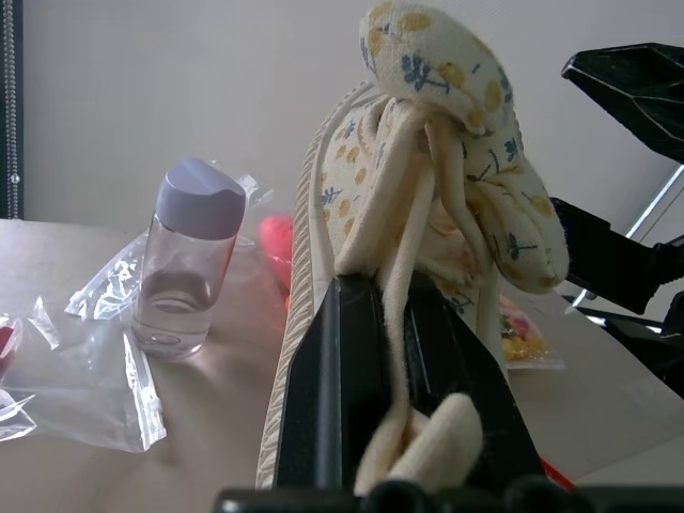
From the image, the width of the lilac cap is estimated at 5.1 cm.
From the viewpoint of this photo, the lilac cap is 24.8 cm away.
